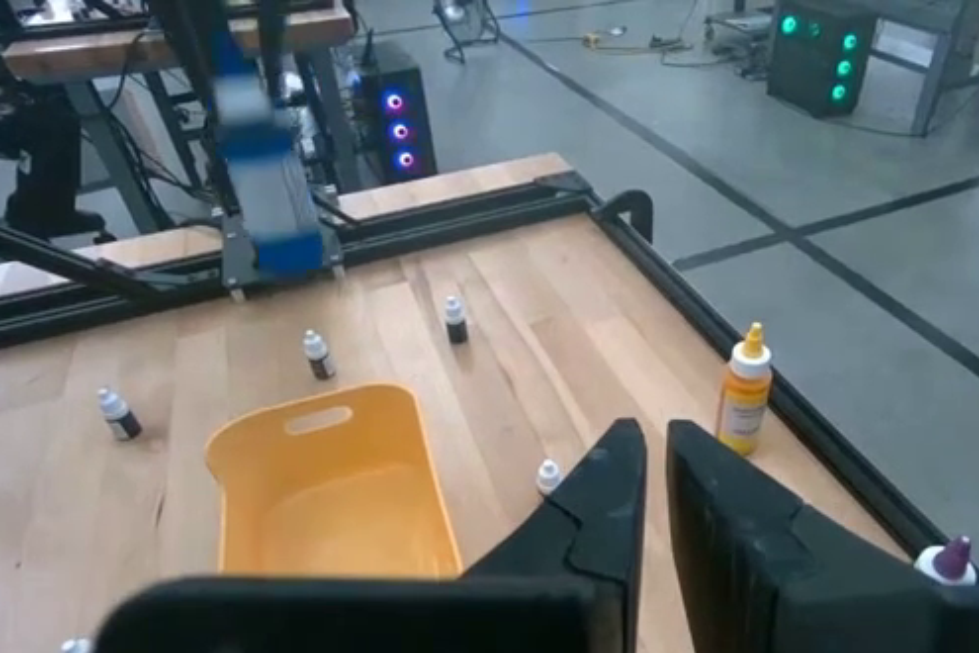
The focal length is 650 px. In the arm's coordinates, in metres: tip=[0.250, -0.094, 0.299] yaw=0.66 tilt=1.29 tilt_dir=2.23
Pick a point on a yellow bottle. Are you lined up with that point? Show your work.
Yellow bottle: at (746, 378)
Where the gripper would land if lowered straight down: below the image
Error right in the image ≈ 0.099 m
Error up in the image ≈ 0.288 m
Image right, in the arm's axes = (cos(yaw), sin(yaw)) = (cos(0.66), sin(0.66)) = (0.790, 0.613)
Image up, in the arm's axes = (-sin(yaw), cos(yaw)) = (-0.613, 0.790)
Move = error right × image right + error up × image up = 0.099 × (0.790, 0.613) + 0.288 × (-0.613, 0.790) = (-0.098, 0.288) m
New position = tip + move = (0.250, -0.094) + (-0.098, 0.288) = (0.152, 0.194) m
Distance to move = √((-0.098)² + 0.288²) = 0.304 m
Lined up (within 0.02 m)? 0.304 ≥ 0.02, so no
